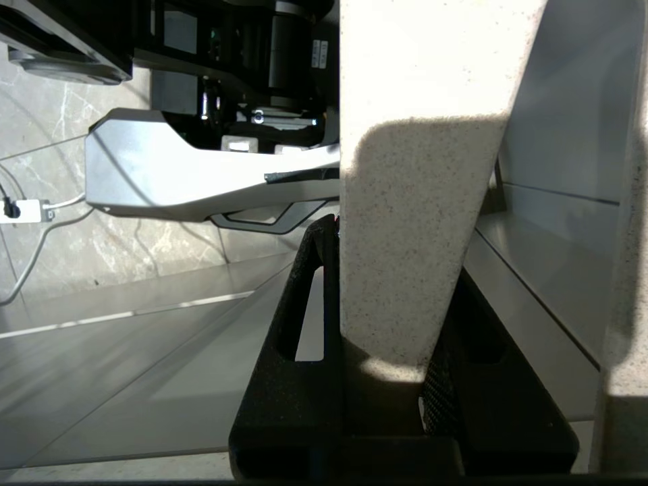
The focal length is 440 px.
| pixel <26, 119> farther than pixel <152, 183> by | 256 millimeters |
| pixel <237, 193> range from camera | 799 millimeters |
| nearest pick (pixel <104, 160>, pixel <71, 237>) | pixel <104, 160> |
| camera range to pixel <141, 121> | 807 millimeters |
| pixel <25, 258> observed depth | 1121 millimeters |
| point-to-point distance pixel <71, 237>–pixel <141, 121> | 470 millimeters |
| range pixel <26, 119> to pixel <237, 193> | 665 millimeters |
